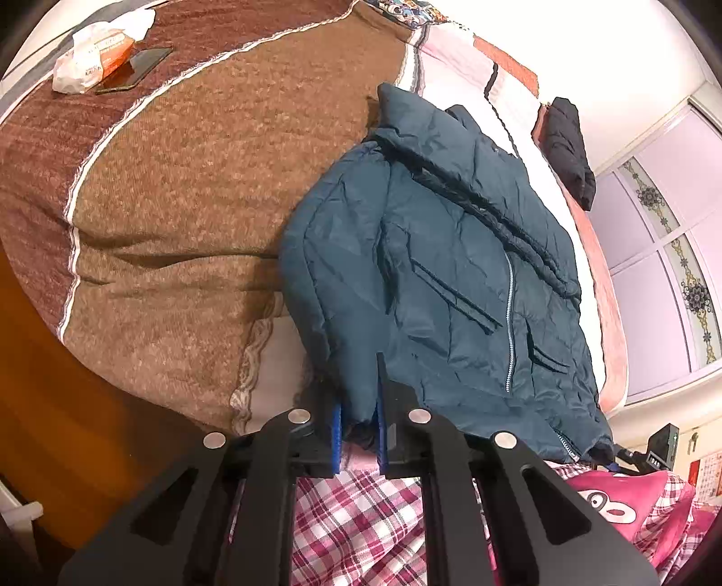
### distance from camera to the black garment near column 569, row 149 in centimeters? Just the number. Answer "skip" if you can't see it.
87.6

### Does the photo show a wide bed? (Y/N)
Y

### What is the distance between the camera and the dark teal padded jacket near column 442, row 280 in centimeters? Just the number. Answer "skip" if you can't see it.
24.7

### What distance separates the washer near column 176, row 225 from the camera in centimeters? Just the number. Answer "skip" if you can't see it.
skip

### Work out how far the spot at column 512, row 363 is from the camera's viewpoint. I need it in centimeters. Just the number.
27.4

